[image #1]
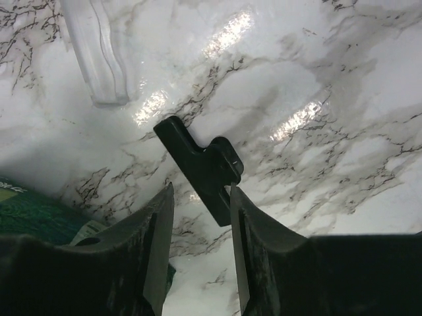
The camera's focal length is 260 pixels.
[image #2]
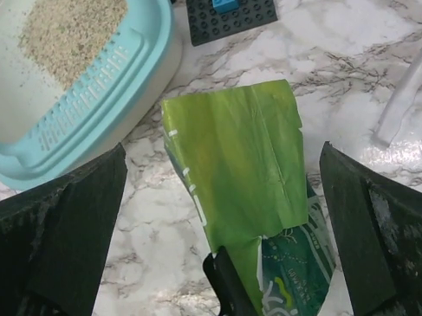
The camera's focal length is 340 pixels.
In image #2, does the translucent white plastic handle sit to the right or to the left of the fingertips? right
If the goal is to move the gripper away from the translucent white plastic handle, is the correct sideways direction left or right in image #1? right
